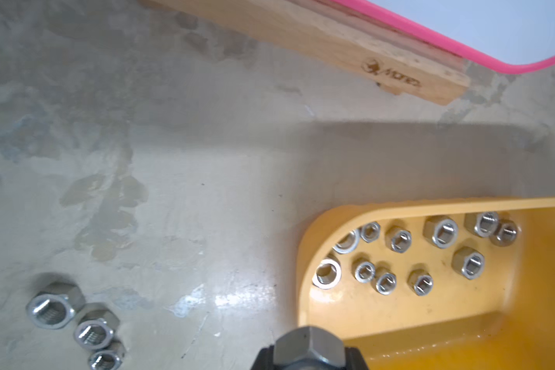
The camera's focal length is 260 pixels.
Q1. Ranking the hex nut located at (469, 262) and the wooden stand by distance from the camera, which comes out farther?
A1. hex nut

Q2. Could a parallel gripper set to 6 centimeters close around the hex nut located at (469, 262)? (yes/no)
A2. yes

Q3. Now find how far the hex nut located at (469, 262) is from the wooden stand located at (293, 19). (Unit: cm) Digits only.
A3. 23.3

